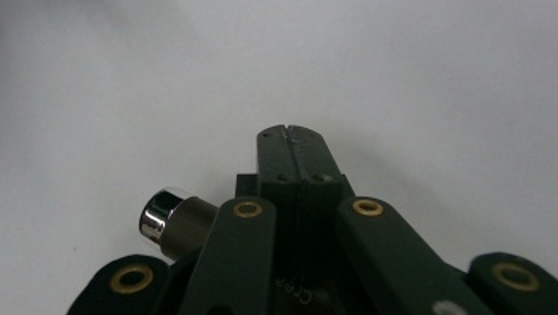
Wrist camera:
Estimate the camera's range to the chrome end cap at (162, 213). 9.4 centimeters
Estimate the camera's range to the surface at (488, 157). 10.0 centimeters
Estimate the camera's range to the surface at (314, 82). 12.3 centimeters
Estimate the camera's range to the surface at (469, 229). 9.5 centimeters
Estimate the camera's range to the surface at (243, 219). 6.8 centimeters
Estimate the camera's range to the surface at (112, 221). 12.2 centimeters
